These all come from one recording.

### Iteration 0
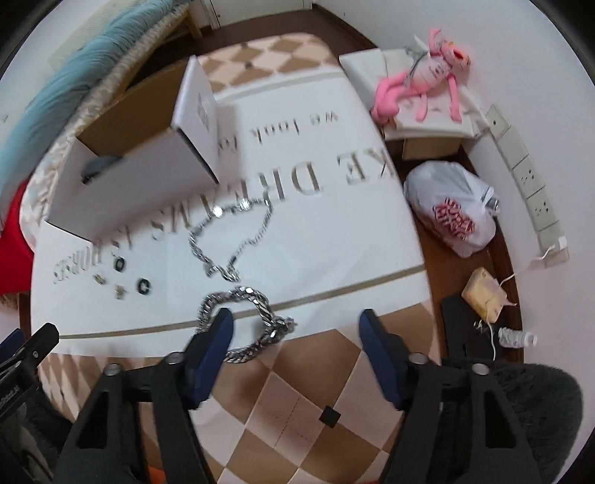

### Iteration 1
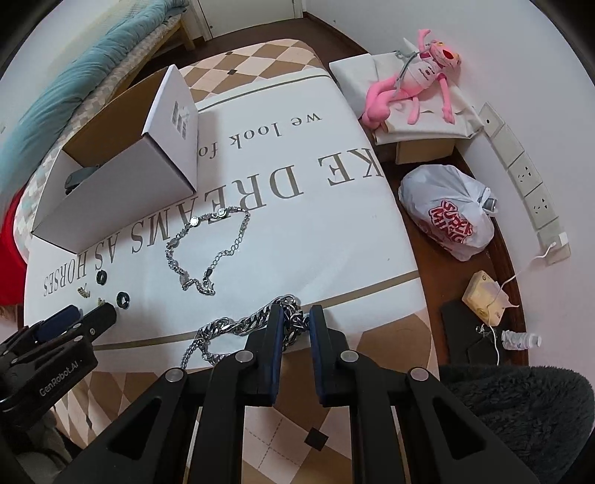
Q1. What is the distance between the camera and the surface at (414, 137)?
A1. 0.472 m

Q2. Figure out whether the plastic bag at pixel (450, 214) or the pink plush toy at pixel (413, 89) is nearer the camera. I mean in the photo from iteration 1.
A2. the plastic bag

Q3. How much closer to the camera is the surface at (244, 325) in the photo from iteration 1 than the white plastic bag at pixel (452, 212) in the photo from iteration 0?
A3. 0.295 m

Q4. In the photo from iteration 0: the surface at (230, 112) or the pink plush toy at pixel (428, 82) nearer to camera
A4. the surface at (230, 112)

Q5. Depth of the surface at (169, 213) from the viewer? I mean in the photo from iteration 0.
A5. 0.178 m

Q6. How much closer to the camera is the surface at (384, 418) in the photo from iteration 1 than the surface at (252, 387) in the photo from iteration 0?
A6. 0.091 m

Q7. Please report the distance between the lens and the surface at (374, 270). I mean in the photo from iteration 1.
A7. 0.135 m

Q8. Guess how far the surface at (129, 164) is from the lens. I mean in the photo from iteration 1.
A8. 0.113 m

